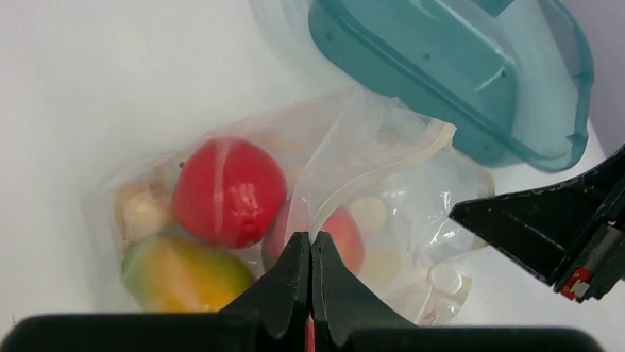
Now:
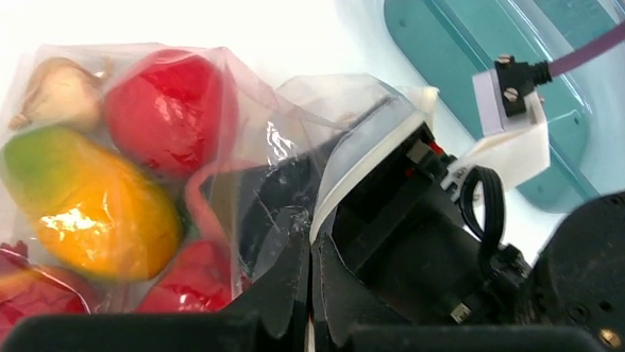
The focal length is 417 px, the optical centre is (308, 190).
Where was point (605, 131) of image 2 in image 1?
[529, 78]
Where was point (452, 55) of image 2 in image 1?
[378, 63]
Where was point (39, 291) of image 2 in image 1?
out of view
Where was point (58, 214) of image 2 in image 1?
hidden
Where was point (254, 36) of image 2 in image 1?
[200, 93]
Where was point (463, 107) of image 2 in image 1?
[400, 101]
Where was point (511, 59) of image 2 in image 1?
moved
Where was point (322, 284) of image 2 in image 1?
on the gripper
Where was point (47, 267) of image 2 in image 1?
out of view
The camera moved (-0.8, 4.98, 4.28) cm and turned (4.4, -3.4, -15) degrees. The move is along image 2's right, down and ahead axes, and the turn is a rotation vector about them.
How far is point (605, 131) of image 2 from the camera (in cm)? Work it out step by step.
Same point in image 1: (529, 78)
Lens distortion: small
Without the rotation = (529, 78) rotated by (-4.4, 3.4, 15) degrees = (577, 173)
Shift in y = 173 - 131 = 42 px
Pixels from centre = 173 - 190 = -17 px
Depth = (focal length * move down - pixels from centre * move ahead) / shift = (417 * 4.98 - (-17) * 4.28) / 42 = (2076.66 - (-72.76)) / 42 = 2149.42 / 42 = 51.2 cm
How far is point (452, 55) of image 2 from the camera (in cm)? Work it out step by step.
Same point in image 1: (378, 63)
Lens distortion: small
Without the rotation = (378, 63) rotated by (-4.4, 3.4, 15) degrees = (428, 121)
Shift in y = 121 - 55 = 66 px
Pixels from centre = 121 - 190 = -69 px
Depth = (focal length * move down - pixels from centre * move ahead) / shift = (417 * 4.98 - (-69) * 4.28) / 66 = (2076.66 - (-295.32)) / 66 = 2371.98 / 66 = 35.9 cm
